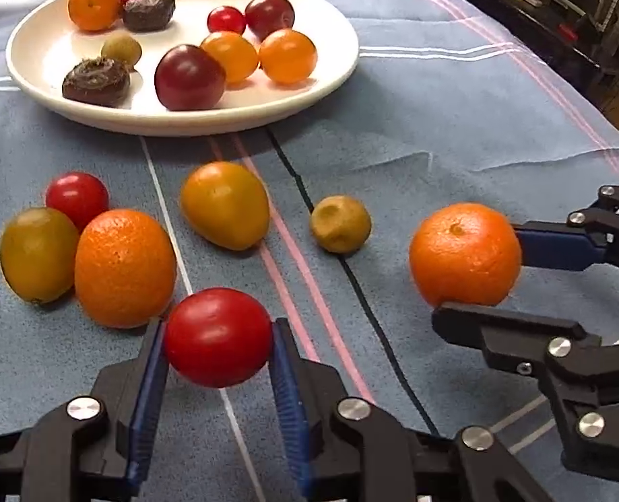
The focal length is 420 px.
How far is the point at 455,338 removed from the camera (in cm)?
13.9

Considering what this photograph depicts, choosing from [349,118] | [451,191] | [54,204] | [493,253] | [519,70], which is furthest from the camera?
[519,70]

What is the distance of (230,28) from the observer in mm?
272

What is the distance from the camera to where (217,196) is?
0.167 metres

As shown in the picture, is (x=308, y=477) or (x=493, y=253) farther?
(x=493, y=253)

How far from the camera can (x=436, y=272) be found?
0.139 m

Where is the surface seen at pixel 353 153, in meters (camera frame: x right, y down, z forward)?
(0.027, -0.055, 0.234)

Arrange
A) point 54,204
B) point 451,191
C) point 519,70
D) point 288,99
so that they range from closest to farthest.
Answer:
point 54,204 → point 288,99 → point 451,191 → point 519,70

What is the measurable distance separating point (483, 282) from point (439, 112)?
0.202 m

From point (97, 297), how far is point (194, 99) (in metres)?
0.128

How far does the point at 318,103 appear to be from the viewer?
26.2 centimetres

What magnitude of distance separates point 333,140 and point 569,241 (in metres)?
0.145

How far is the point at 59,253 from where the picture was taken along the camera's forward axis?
139 millimetres

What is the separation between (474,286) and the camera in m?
0.133

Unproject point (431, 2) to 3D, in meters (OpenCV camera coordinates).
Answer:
(0.171, -0.303, 0.440)

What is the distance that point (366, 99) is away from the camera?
282 mm

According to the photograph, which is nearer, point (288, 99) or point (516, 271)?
point (516, 271)

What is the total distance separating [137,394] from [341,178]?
6.77 inches

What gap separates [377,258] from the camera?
0.201 m

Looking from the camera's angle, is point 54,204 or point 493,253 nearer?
point 493,253

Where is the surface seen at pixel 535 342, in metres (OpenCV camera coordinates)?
(0.072, 0.029, 0.114)

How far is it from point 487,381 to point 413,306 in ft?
0.167

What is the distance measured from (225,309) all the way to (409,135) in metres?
0.204
